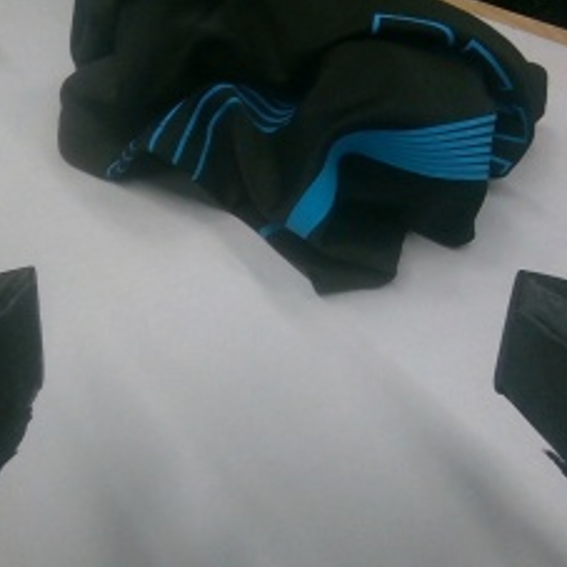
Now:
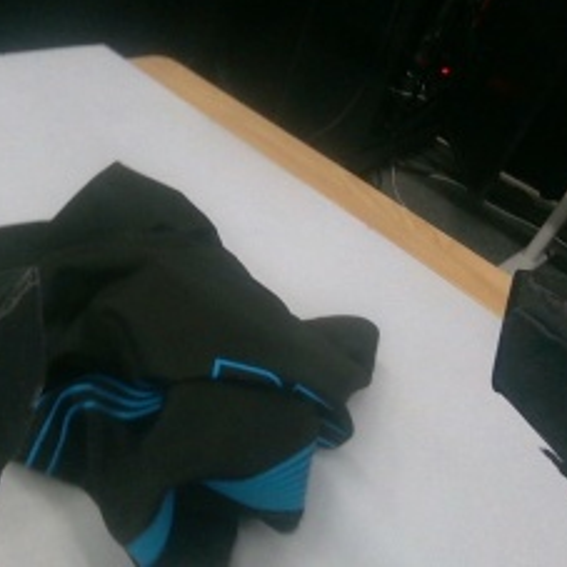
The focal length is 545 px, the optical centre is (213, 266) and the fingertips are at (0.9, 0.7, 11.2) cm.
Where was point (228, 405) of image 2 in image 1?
[391, 57]
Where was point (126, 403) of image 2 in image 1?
[269, 119]
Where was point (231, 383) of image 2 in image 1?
[392, 39]
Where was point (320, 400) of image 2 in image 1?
[498, 69]
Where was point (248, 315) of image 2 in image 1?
out of view
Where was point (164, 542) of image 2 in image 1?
[329, 210]
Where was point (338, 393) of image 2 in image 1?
[518, 69]
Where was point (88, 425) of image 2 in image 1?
[235, 127]
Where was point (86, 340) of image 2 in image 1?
[225, 30]
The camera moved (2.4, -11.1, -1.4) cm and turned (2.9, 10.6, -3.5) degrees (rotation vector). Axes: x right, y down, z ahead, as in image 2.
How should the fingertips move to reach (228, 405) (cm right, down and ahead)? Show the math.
In image 1: (391, 57)
Lens distortion: small
Corrected for the turn = (391, 57) rotated by (-2.9, -10.6, 3.5) degrees = (293, 104)
Shift in y = 104 - 405 = -301 px
Pixels from centre = 104 - 266 = -162 px
Depth = (focal length * move down - pixels from centre * move ahead) / shift = (545 * (-11.1) - (-162) * (-1.4)) / (-301) = (-6049.5 - 226.8) / (-301) = -6276.3 / (-301) = 20.9 cm
Right of the camera = (x - centre x) * depth / focal length = (228 - 213) * 20.9 / 545 = 0.6 cm
Down from the camera = (y - centre y) * depth / focal length = (405 - 266) * 20.9 / 545 = 5.3 cm
Offset = (right, down, depth) - fingertips = (0.6, 5.3, 20.9) - (0.9, 0.7, 11.2) = (-0.3, 4.6, 9.7) cm
Would the fingertips close on that exact spot? no
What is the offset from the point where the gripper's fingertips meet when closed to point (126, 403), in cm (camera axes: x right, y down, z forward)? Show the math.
In image 1: (269, 119)
Lens distortion: small
Corrected for the turn = (269, 119) rotated by (-2.9, -10.6, 3.5) degrees = (176, 149)
Shift in y = 149 - 403 = -254 px
Pixels from centre = 149 - 266 = -117 px
Depth = (focal length * move down - pixels from centre * move ahead) / shift = (545 * (-11.1) - (-117) * (-1.4)) / (-254) = (-6049.5 - 163.8) / (-254) = -6213.3 / (-254) = 24.5 cm
Right of the camera = (x - centre x) * depth / focal length = (126 - 213) * 24.5 / 545 = -3.9 cm
Down from the camera = (y - centre y) * depth / focal length = (403 - 266) * 24.5 / 545 = 6.2 cm
Offset = (right, down, depth) - fingertips = (-3.9, 6.2, 24.5) - (0.9, 0.7, 11.2) = (-4.8, 5.5, 13.3) cm
Would the fingertips close on that exact spot? no
